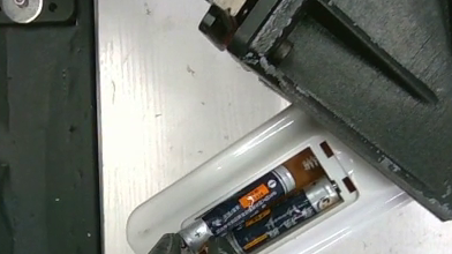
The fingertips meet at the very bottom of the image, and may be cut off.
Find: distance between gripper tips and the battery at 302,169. 0.044 m, roughly.
